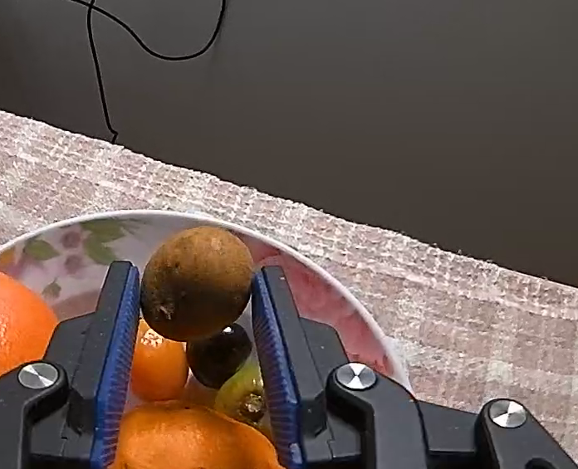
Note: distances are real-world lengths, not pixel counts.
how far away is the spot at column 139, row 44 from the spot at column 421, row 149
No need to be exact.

Roughly 34 centimetres.

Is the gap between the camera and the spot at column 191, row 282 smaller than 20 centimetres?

Yep.

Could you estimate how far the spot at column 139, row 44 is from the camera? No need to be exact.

Roughly 52 centimetres.

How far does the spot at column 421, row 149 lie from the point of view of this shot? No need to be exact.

Roughly 56 centimetres.

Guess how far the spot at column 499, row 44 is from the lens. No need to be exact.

Roughly 43 centimetres.

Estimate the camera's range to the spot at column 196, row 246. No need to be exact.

Roughly 12 centimetres.

